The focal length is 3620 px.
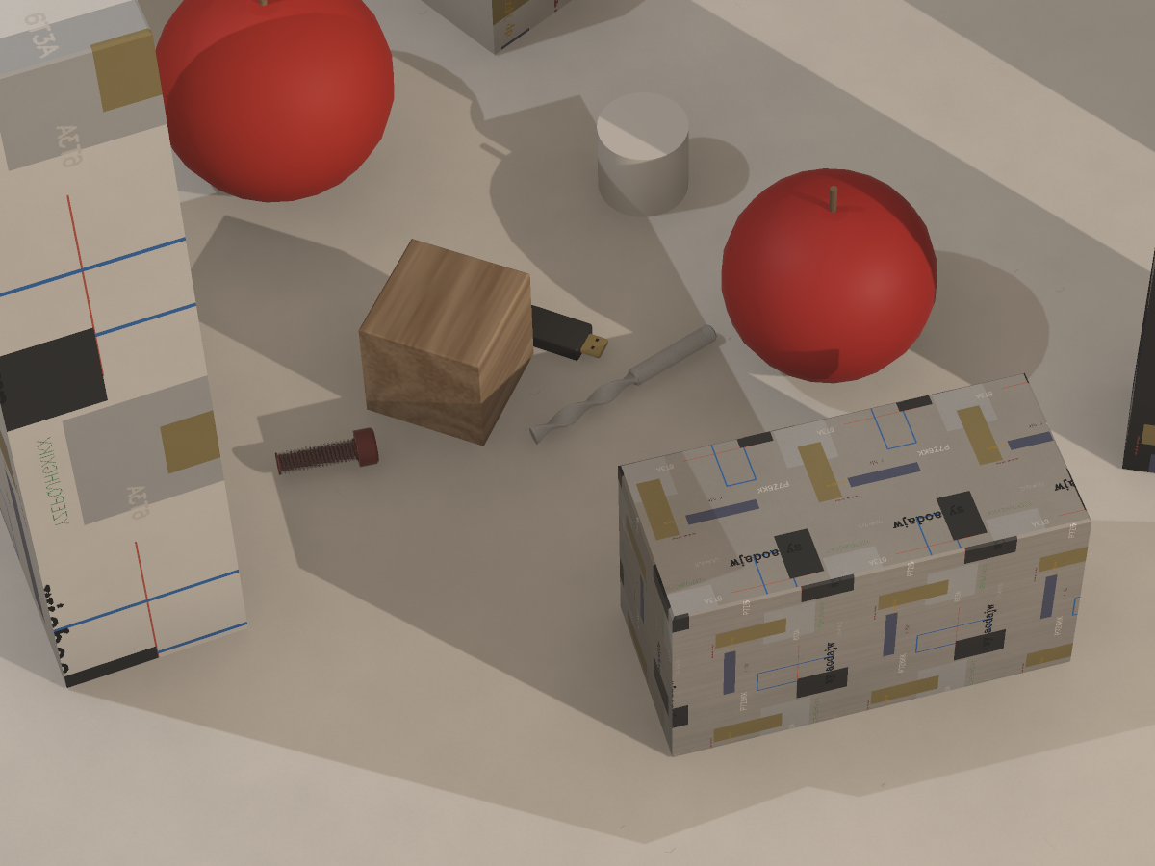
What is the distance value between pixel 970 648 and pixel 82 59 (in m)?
0.351

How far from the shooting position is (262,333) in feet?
4.067

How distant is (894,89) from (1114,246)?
0.105 m

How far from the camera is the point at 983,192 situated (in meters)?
1.273

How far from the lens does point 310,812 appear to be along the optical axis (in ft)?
3.676

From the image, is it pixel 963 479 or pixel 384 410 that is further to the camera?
pixel 384 410

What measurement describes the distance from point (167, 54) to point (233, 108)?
0.114ft

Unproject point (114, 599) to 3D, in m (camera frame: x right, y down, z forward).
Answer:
(-0.144, 0.052, 1.125)

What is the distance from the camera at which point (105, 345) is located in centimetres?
103.4

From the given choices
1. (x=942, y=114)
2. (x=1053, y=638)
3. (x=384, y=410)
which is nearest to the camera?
(x=1053, y=638)

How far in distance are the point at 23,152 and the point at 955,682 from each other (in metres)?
0.355

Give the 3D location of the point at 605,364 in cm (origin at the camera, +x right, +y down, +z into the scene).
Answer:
(1.0, -2.3, 122.8)

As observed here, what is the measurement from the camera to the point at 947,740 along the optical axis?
3.714ft

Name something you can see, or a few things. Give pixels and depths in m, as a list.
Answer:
- plug (564, 335): 1.229 m

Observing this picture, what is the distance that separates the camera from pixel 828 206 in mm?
1182

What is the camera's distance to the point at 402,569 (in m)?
1.177

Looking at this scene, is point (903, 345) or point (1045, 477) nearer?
point (1045, 477)

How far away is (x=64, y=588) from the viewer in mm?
1111
